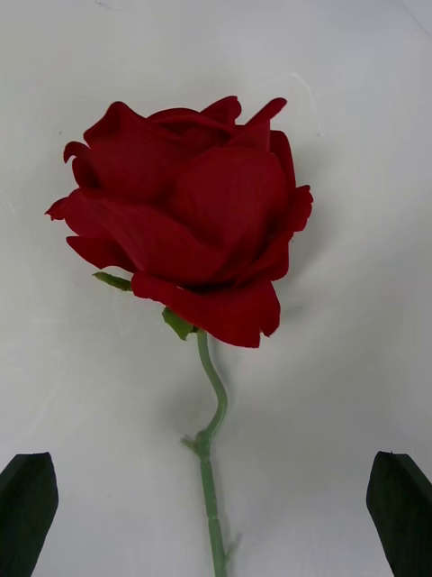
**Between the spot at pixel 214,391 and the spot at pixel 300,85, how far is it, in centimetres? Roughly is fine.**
15

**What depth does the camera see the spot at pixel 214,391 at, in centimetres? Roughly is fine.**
17

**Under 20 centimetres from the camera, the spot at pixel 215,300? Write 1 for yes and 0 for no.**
1

